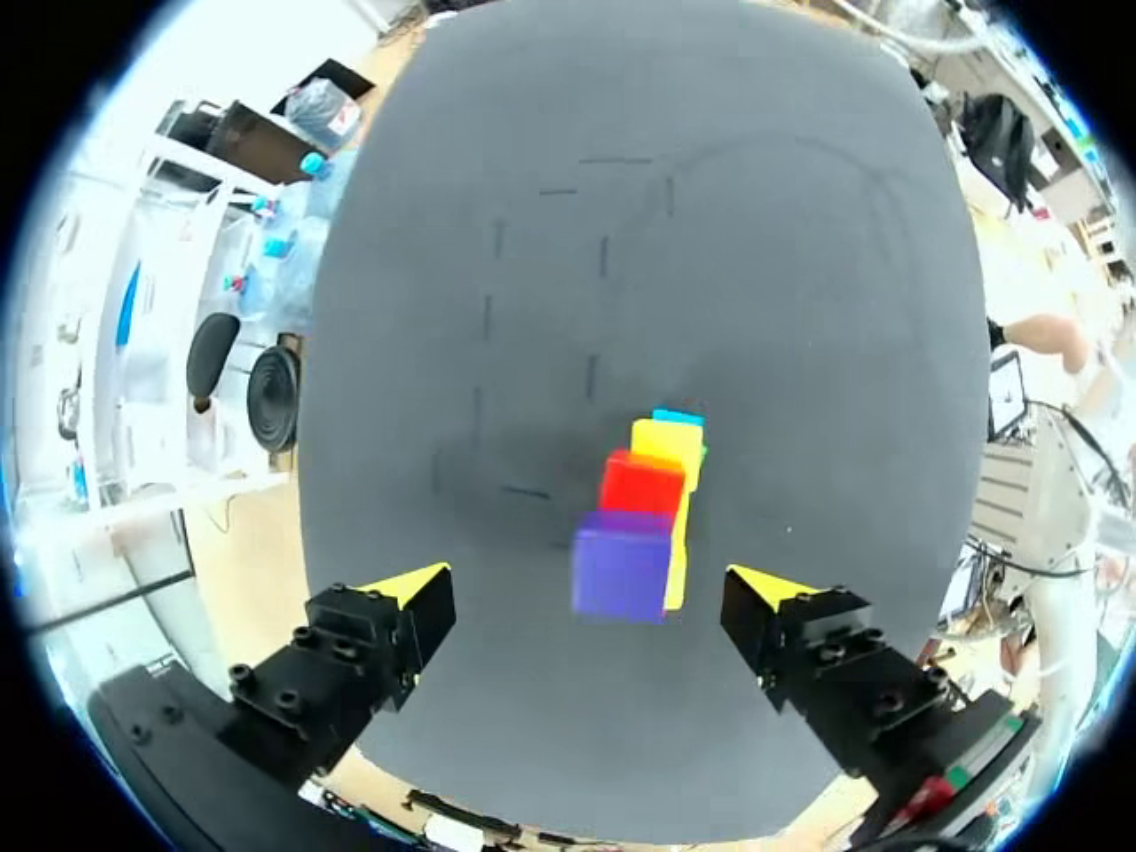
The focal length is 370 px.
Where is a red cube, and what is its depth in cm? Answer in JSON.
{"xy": [641, 483], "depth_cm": 13.9}
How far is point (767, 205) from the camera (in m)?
0.226
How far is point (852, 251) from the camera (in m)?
0.217
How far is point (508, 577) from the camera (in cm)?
27.6
